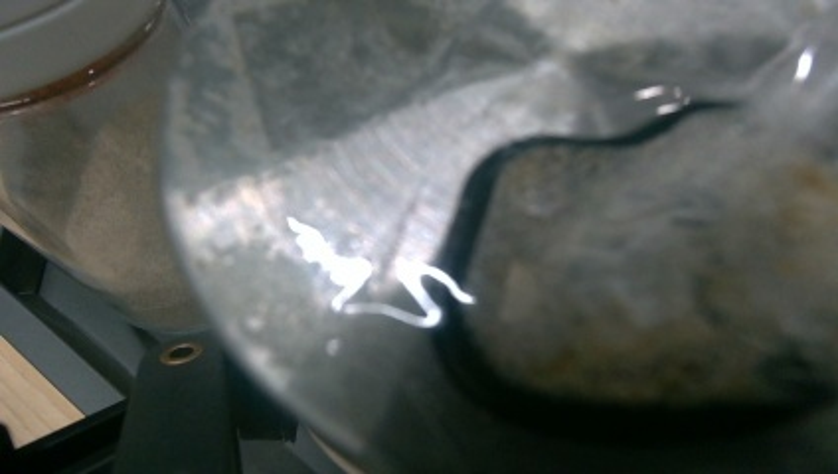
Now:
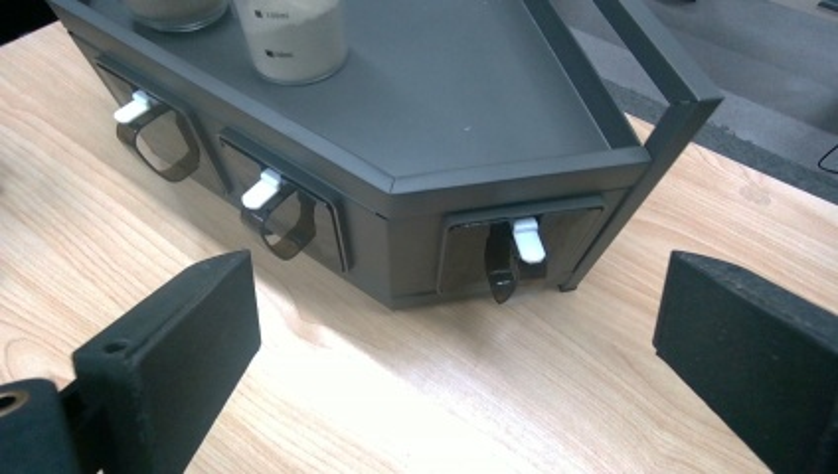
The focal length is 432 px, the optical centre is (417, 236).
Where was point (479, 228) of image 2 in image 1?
out of view
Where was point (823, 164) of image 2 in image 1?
out of view
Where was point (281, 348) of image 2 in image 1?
out of view
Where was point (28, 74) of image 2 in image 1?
out of view
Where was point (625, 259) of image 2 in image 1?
out of view
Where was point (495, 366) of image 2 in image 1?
out of view
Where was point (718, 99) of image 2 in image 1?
out of view
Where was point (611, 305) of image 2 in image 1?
out of view
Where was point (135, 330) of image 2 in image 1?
on the gripper
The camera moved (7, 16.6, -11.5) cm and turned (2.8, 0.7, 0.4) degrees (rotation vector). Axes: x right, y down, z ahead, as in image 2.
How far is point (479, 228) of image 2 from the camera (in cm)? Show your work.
Match in image 1: out of view, so can't triangulate
Depth: about 20.1 cm
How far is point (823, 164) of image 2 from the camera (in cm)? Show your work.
Match in image 1: out of view, so can't triangulate
Depth: about 136.0 cm
